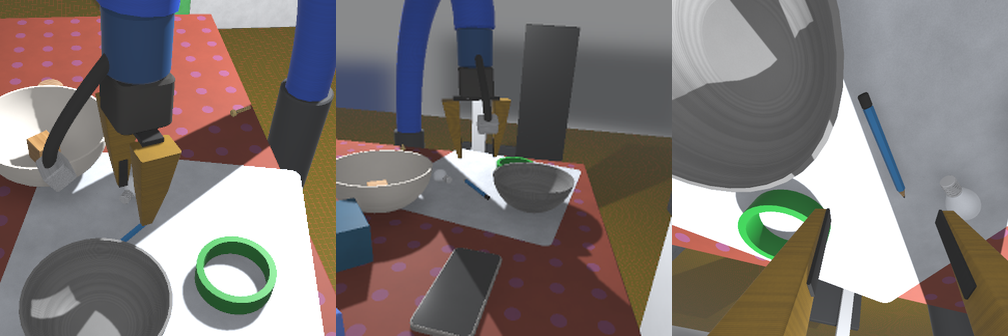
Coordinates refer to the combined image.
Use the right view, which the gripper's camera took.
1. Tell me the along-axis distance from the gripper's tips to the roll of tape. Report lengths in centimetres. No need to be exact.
Roughly 5 centimetres.
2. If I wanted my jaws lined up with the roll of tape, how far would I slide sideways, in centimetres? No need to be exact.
10 centimetres left, roughly.
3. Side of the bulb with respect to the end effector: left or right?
Hmm, right.
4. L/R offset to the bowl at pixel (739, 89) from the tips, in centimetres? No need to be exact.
Close to 11 centimetres left.
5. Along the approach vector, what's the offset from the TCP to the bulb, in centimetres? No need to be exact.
I'd say 4 centimetres.
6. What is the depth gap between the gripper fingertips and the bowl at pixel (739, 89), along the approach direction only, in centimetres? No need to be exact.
That'd be 7 centimetres.
